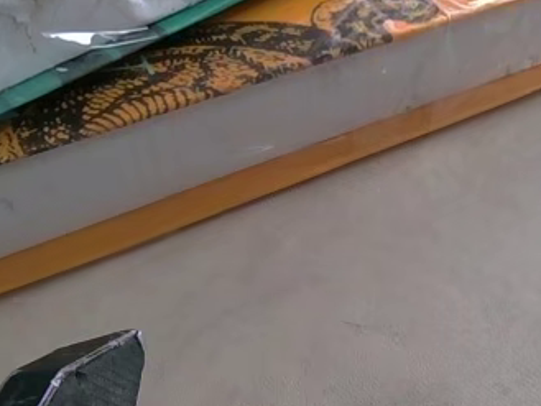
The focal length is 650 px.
Query: Camera distance of the spot at pixel x=480, y=50? Round it.
Result: 0.15 meters
Query: Tell me the distance from the camera to the spot at pixel x=106, y=109. Round it.
Result: 0.12 meters
Query: Estimate the distance from the camera to the spot at pixel x=456, y=385. Round it.
Result: 0.11 meters
Query: Which is the more faraway one, the spot at pixel x=92, y=395 or the spot at pixel x=173, y=375?
Result: the spot at pixel x=173, y=375
Query: Is the spot at pixel x=203, y=276 out past 0.26 meters from the camera? (Y/N)
Result: N
Query: Please tell me the depth of the spot at pixel x=405, y=272 as seen from the camera. Round it.
Result: 0.13 meters
Query: Roughly how far is the spot at pixel x=203, y=276 from the spot at pixel x=456, y=385 in the actual scene? Round it.
Result: 0.05 meters
